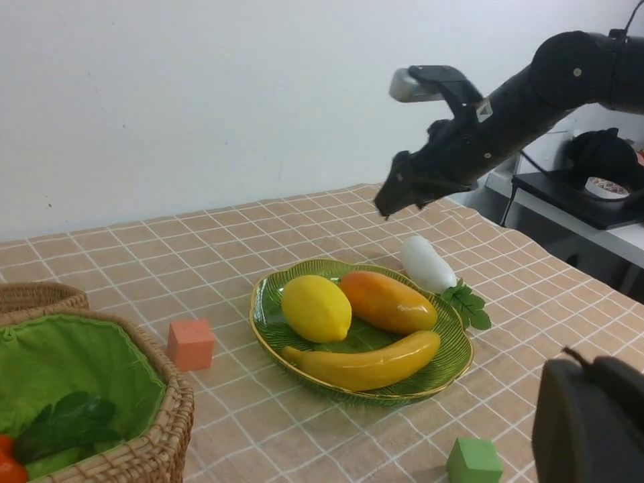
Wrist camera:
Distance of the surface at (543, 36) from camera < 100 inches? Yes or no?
yes
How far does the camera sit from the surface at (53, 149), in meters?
0.738 meters
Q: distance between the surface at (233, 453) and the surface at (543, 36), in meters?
1.104 meters
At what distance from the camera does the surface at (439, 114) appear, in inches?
46.9 inches
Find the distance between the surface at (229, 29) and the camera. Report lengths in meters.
0.808 meters
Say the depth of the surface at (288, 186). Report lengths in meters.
1.026 meters
